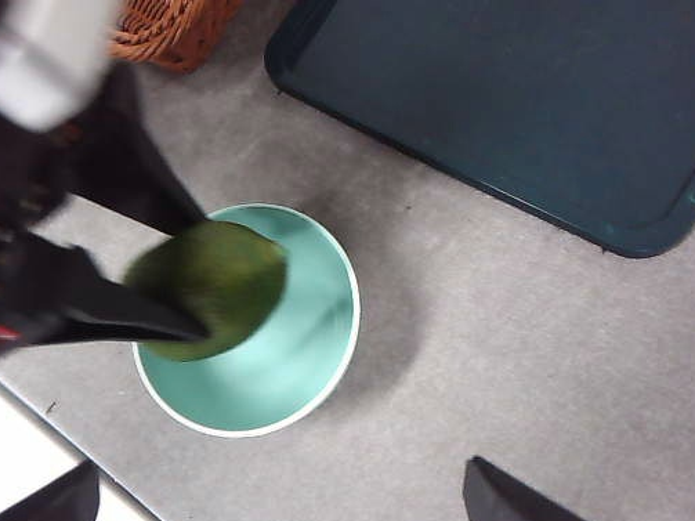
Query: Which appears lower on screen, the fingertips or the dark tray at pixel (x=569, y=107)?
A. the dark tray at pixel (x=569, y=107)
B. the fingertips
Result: B
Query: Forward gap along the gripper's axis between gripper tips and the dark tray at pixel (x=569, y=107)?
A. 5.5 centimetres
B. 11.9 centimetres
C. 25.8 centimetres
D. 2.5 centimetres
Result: C
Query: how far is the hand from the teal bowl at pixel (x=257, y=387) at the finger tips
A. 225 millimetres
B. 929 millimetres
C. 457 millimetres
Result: A
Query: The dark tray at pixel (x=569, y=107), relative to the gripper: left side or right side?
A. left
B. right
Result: B
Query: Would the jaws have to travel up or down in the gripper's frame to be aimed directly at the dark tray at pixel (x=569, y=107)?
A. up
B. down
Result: A
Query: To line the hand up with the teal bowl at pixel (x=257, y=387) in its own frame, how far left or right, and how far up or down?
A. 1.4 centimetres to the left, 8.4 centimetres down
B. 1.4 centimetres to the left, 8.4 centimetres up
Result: A
